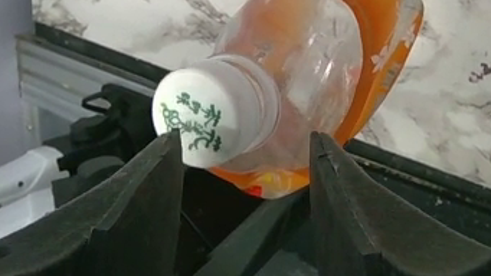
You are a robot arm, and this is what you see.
Which side of the white cap at x=209, y=101, left or right from the camera's view, can a gripper come in from sideways with no risk of bumping the orange bottle at x=311, y=55?
left

From the viewpoint of someone looking back toward the camera, is the white cap at x=209, y=101 right of the orange bottle at x=311, y=55?
yes

In top-left-origin pixel coordinates, is the y of the orange bottle at x=311, y=55 minus the y of the white cap at x=209, y=101 positive or negative?
negative

